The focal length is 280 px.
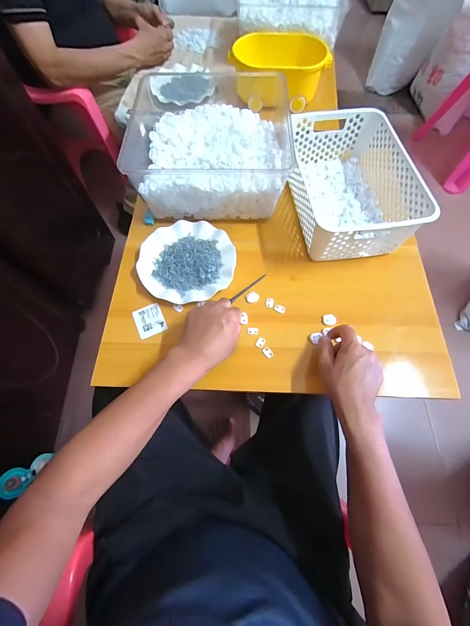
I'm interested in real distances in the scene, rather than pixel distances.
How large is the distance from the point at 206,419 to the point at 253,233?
627 millimetres

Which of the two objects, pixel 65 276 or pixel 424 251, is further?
pixel 424 251

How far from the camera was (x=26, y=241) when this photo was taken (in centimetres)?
76.7

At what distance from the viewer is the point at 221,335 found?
0.400 meters

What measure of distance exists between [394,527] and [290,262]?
0.426 meters

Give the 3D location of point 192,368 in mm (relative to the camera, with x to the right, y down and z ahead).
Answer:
(-58, 76, 382)

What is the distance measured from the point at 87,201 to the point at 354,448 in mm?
1054

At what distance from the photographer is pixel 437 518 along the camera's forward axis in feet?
2.656

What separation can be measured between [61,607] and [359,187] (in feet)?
2.791

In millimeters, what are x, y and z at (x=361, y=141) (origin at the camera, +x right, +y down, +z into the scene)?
(282, -382, 616)

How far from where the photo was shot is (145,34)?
0.768 metres

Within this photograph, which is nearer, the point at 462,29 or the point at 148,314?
the point at 148,314

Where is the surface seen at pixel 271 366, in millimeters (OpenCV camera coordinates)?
(65, 94, 485)

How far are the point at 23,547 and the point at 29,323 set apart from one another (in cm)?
65.9

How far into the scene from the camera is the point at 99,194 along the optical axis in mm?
1179

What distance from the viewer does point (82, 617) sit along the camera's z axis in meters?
0.385

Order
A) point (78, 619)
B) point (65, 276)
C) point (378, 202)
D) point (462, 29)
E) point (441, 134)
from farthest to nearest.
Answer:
point (441, 134)
point (462, 29)
point (65, 276)
point (378, 202)
point (78, 619)

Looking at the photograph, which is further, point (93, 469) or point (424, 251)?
point (424, 251)

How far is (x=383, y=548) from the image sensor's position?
1.001 feet

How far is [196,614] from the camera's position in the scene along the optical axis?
0.263 metres

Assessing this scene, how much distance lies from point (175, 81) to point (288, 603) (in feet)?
3.646

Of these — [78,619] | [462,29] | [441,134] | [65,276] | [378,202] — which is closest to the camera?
[78,619]

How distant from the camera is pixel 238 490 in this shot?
1.458 feet
